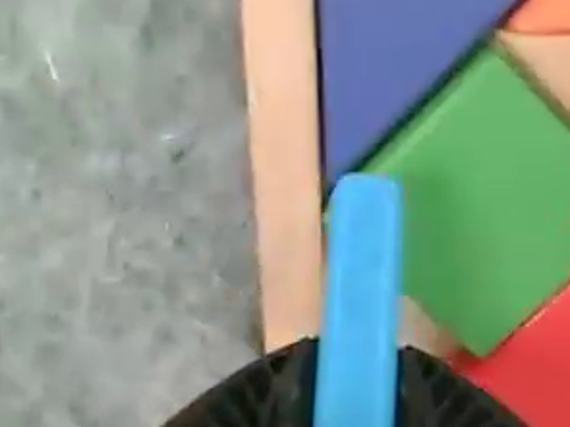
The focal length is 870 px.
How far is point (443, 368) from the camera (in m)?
0.121
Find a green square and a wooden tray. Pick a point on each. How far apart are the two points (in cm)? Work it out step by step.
Green square: at (516, 196), depth: about 13.7 cm
Wooden tray: at (271, 60), depth: about 12.7 cm
Difference in the image plane: about 4.2 cm
Depth difference = 13.7 - 12.7 = 1.0 cm
Distance = sqrt(difference in the image plane^2 + depth difference^2) = sqrt(4.2^2 + 1.0^2) = 4.3 cm
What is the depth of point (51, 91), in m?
0.132
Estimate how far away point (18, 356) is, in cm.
14.6
